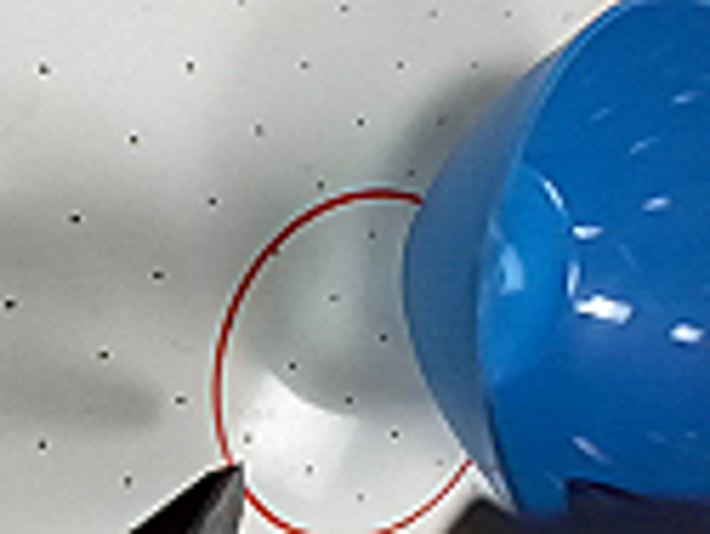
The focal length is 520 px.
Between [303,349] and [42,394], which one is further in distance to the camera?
[303,349]

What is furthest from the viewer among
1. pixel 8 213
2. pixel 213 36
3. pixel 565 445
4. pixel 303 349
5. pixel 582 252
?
pixel 582 252

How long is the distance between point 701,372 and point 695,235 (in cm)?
4.9

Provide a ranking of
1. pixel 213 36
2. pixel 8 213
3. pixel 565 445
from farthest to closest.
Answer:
pixel 565 445, pixel 213 36, pixel 8 213

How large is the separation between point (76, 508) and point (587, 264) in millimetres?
197

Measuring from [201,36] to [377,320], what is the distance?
0.338 feet

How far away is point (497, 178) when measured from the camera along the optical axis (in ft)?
0.390

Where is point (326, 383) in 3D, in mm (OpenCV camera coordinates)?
(-10, 38, 168)

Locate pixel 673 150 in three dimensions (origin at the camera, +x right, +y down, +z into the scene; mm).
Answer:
(110, -41, 189)

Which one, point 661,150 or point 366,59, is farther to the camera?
point 661,150

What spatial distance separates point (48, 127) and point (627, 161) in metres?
0.189

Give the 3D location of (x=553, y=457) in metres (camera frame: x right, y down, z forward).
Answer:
(0.068, 0.066, 0.183)

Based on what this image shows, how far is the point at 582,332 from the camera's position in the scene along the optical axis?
8.36 inches

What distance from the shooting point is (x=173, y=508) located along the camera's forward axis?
3.61 inches

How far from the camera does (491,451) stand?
0.124 m

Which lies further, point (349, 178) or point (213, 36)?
point (349, 178)

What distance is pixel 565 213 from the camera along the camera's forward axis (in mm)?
212

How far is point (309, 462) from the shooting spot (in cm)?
16.7

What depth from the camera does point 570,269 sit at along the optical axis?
0.215m

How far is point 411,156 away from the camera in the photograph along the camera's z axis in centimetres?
17.9

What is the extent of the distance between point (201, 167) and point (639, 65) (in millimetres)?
135

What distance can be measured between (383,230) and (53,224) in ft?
0.326

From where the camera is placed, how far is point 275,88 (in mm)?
149
